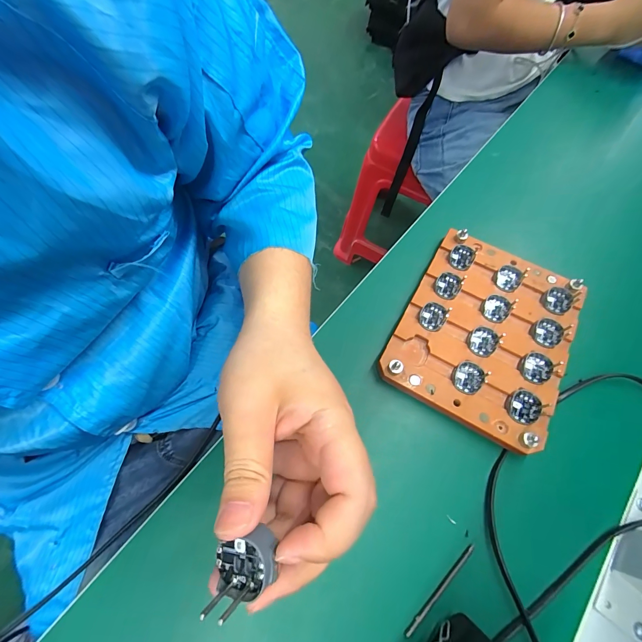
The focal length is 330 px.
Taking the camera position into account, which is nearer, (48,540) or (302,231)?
(302,231)

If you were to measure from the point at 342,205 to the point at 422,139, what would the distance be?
2.047 ft

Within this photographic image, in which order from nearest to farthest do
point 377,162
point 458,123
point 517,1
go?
point 517,1, point 458,123, point 377,162

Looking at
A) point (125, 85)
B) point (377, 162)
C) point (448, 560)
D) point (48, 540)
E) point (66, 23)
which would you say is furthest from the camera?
point (377, 162)

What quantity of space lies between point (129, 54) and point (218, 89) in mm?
74

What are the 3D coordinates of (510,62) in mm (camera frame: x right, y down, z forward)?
(307, -419, 529)

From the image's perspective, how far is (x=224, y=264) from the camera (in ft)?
1.349

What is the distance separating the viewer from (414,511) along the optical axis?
0.270 metres

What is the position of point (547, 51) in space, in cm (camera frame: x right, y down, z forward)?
(34.2, -40.7, 49.2)

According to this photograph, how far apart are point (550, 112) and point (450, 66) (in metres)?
0.208

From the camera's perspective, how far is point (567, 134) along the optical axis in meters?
0.437

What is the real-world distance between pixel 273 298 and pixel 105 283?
0.118 metres

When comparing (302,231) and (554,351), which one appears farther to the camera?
(554,351)

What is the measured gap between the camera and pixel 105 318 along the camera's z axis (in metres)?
0.244

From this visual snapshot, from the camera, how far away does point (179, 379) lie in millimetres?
344

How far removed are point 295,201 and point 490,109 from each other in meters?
0.554

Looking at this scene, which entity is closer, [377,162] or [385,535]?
[385,535]

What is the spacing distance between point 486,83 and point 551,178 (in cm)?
28.1

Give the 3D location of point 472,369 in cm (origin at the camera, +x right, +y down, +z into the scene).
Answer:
(13.6, 4.4, 29.5)

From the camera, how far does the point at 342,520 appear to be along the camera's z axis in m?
0.131

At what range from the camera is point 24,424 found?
0.266 meters

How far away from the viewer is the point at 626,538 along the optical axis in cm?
25.6

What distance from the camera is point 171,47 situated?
0.144 meters
